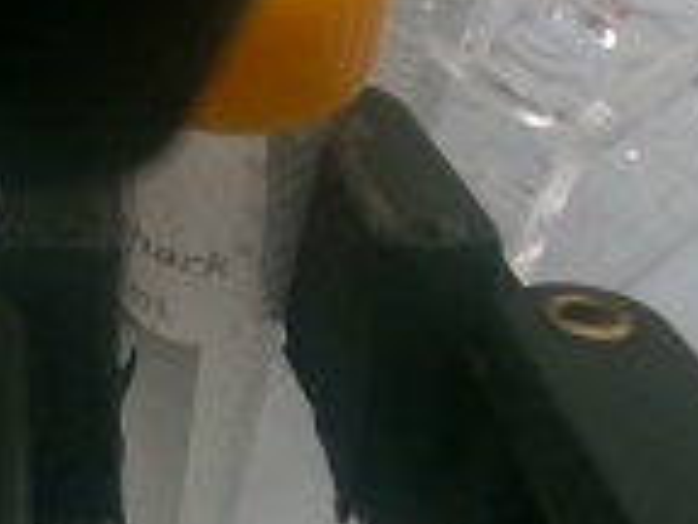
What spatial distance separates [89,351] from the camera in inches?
3.08

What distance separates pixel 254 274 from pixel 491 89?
0.251 feet

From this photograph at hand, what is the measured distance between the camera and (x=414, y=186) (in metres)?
0.085

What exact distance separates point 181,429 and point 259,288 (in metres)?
0.023

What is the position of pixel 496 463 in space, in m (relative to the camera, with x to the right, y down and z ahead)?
(0.010, 0.014, 0.082)

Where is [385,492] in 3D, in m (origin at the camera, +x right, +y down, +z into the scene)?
(0.002, 0.018, 0.089)

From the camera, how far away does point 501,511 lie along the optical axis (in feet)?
0.267

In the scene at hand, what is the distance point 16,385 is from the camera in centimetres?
6.6

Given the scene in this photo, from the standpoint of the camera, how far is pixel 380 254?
0.257 ft

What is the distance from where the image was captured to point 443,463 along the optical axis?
0.088 meters

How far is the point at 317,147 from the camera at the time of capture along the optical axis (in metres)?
0.086

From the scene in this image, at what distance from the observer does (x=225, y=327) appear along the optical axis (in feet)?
0.314

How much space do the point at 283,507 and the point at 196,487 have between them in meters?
0.065

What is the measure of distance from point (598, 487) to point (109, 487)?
3.7cm

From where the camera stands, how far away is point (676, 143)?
235 millimetres

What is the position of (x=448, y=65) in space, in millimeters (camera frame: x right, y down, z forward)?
(14, -29, 162)
